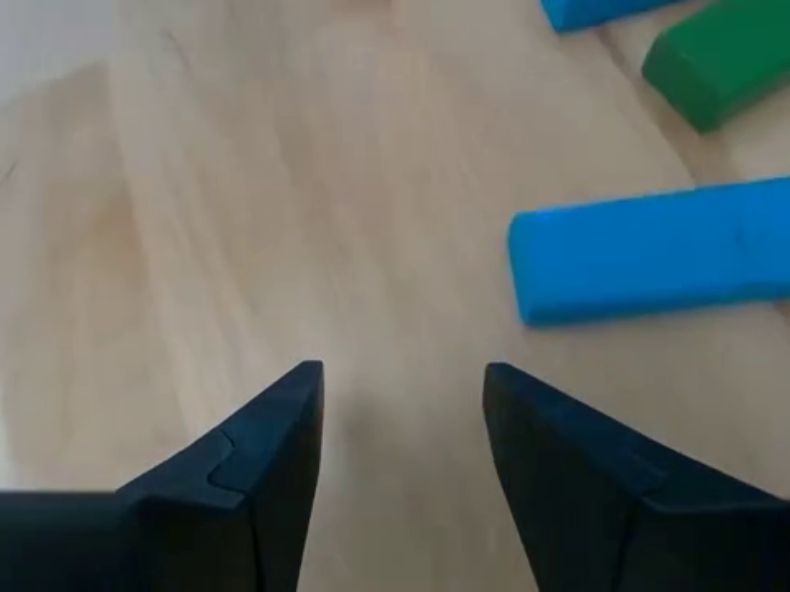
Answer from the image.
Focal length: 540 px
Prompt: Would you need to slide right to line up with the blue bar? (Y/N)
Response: Y.

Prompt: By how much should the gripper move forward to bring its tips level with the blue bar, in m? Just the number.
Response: 0.015

